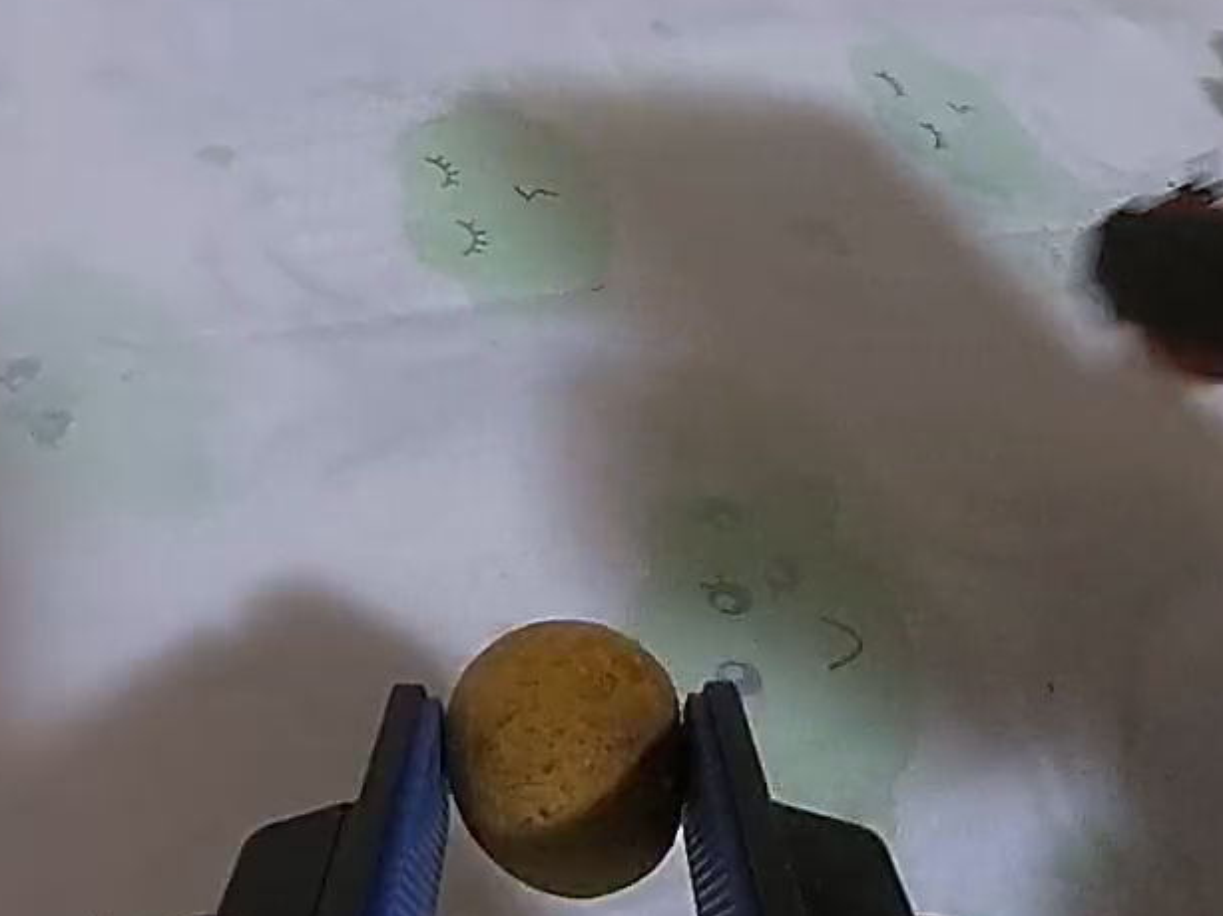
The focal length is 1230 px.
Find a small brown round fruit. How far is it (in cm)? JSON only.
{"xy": [558, 725], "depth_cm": 11.8}
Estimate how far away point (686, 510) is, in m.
0.200
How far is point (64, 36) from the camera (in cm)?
27.6
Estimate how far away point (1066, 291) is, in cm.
25.3
